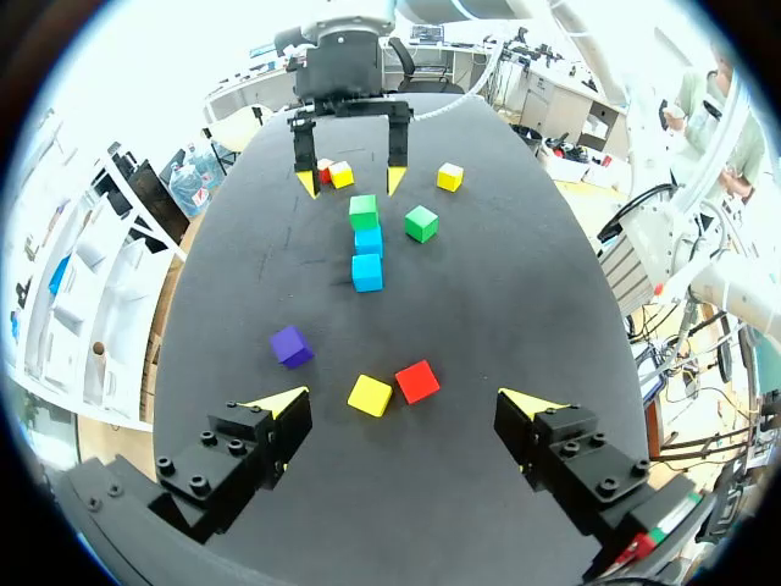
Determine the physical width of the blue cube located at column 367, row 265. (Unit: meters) Roughly 0.031 m.
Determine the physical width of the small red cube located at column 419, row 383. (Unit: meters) Roughly 0.032 m.
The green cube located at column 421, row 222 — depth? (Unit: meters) 0.301 m.
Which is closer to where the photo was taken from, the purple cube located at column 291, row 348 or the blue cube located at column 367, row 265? Going with the purple cube.
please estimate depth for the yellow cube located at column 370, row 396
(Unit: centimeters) Estimated at 21.2 cm.
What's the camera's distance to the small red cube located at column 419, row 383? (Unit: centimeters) Estimated at 21.7 cm.
